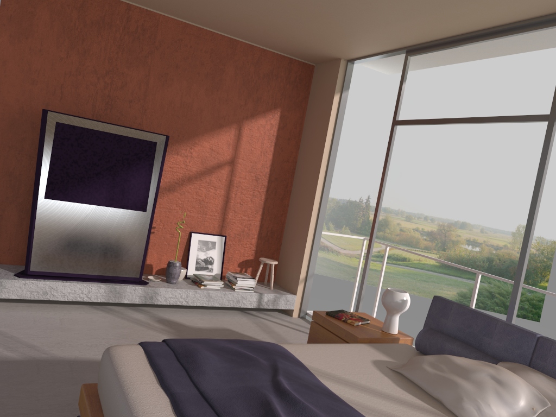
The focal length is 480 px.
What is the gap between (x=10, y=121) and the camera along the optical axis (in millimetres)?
4696

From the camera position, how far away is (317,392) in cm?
238

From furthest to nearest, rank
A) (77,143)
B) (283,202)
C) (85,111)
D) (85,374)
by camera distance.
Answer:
1. (283,202)
2. (85,111)
3. (77,143)
4. (85,374)

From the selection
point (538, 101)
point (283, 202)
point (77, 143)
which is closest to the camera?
point (77, 143)

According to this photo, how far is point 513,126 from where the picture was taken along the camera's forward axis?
21070 mm

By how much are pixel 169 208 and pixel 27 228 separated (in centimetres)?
146

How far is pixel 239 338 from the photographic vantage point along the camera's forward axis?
4.74 meters

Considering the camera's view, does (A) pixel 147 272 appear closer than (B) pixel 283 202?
Yes

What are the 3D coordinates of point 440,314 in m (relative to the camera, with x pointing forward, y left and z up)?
(3.52, -1.19, -0.77)

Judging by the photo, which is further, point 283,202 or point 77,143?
point 283,202

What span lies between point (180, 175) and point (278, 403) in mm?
3812

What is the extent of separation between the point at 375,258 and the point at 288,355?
65.7ft

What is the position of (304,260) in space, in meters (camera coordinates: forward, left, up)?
(5.83, -0.32, -0.63)

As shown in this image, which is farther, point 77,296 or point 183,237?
point 183,237

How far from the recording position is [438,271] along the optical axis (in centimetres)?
2177

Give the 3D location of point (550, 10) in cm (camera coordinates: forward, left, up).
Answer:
(348, -197, 143)

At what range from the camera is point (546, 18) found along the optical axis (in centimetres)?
357

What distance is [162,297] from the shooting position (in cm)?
505

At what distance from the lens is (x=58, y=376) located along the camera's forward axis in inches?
130

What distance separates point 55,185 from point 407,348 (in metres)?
3.45

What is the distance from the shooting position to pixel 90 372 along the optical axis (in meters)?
3.44

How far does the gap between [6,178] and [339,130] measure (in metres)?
3.62

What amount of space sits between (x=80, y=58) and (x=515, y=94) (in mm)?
20635
